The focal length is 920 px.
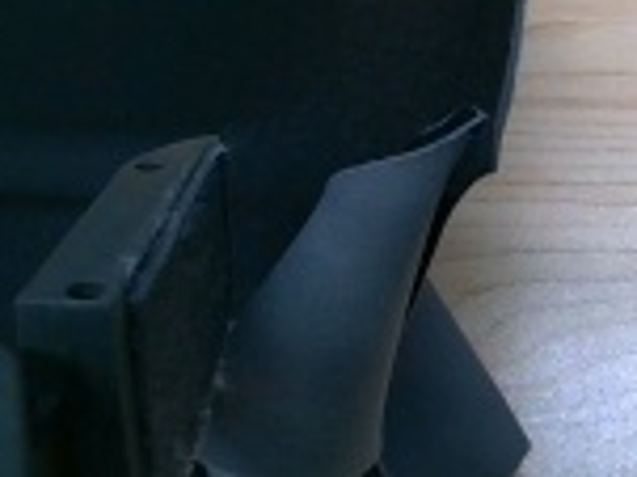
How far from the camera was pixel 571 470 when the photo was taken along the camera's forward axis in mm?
153

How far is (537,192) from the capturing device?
0.595 feet

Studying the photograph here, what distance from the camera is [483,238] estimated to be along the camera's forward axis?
0.583 ft

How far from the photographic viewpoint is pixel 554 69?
0.197 metres

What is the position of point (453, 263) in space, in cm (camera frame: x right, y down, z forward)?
(2.6, 0.5, 17.6)

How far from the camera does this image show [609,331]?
6.45 inches

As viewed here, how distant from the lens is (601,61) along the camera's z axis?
19.5 cm

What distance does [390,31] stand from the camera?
0.631ft

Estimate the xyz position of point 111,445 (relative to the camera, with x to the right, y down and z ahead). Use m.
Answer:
(-0.015, 0.015, 0.071)

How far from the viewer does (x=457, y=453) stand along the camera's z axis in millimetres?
143

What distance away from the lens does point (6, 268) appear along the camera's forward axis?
187 millimetres

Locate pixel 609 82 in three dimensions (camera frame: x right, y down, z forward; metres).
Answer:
(0.063, -0.034, 0.192)
